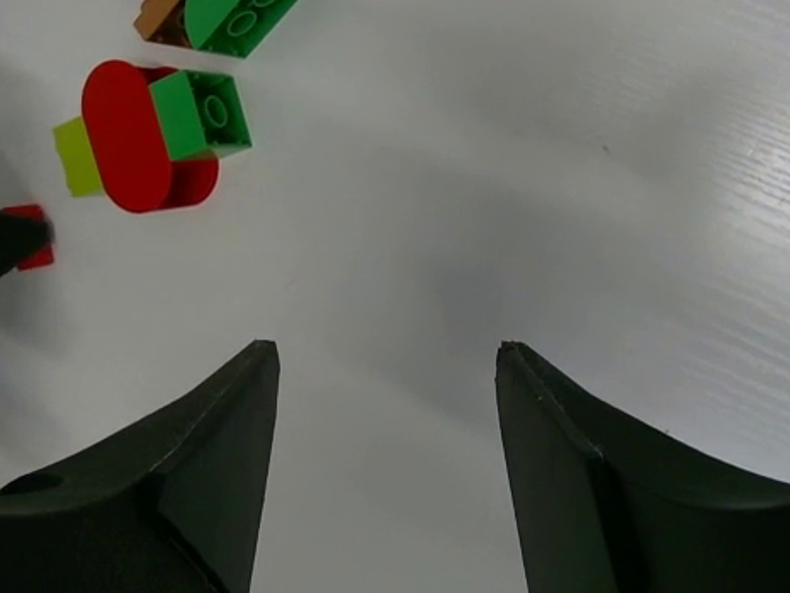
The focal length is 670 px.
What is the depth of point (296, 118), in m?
0.28
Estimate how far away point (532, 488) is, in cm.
11.2
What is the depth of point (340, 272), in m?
0.28
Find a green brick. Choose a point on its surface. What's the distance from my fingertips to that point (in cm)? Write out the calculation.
Where the fingertips would meet: pixel (385, 357), depth ≈ 14.9 cm
Green brick: pixel (203, 119), depth ≈ 26.5 cm
Ahead = object depth − fingertip depth = 26.5 − 14.9 = 11.6 cm
Right of the fingertips ≈ -7.5 cm
Down from the fingertips ≈ -7.7 cm
Total distance = √(ahead² + right² + down²) = √(11.6² + (-7.5)² + (-7.7)²) = 15.8 cm
